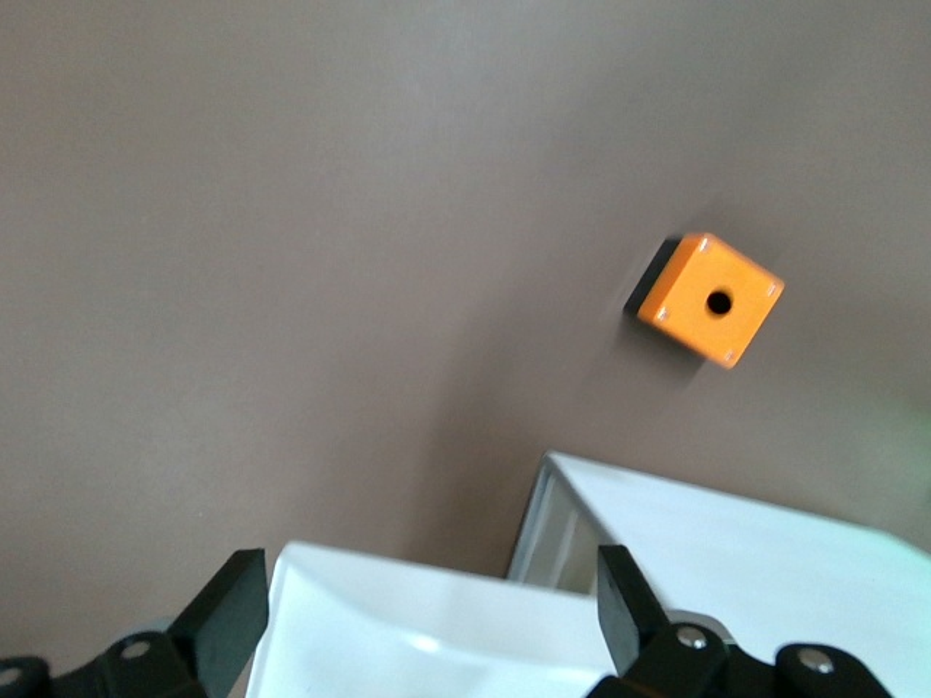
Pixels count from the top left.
how should u move the fingers to reach the orange cube at pixel [709, 295] (side, height, depth)
Use a full sentence.
The orange cube at pixel [709, 295] is 19.6 centimetres to the right, 7.1 centimetres up and 27.1 centimetres forward.
